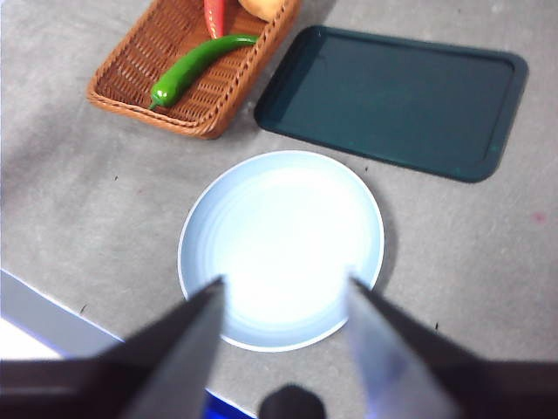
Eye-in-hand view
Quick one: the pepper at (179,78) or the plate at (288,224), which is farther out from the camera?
The pepper
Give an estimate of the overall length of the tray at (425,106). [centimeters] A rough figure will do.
Approximately 27 centimeters
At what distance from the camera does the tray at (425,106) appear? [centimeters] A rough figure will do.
Approximately 42 centimeters
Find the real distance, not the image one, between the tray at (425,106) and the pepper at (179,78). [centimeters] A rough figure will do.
Approximately 29 centimeters
